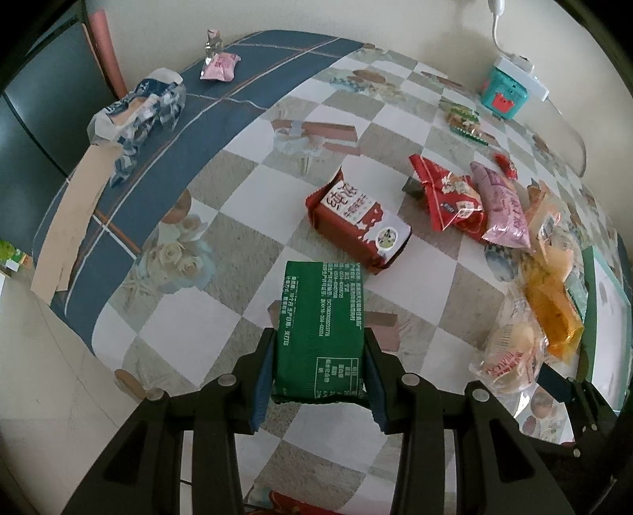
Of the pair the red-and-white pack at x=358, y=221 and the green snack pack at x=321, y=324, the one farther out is the red-and-white pack.
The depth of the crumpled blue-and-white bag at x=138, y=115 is 16.8 cm.
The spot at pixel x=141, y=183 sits 19.9 cm from the camera.
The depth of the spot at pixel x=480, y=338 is 16.5 cm.
